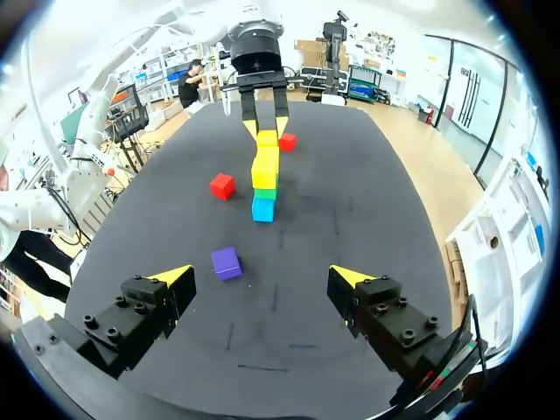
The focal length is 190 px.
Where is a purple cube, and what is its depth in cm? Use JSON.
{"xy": [226, 262], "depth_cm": 20.9}
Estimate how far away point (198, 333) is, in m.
0.173
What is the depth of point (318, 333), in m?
0.170
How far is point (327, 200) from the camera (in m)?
0.303
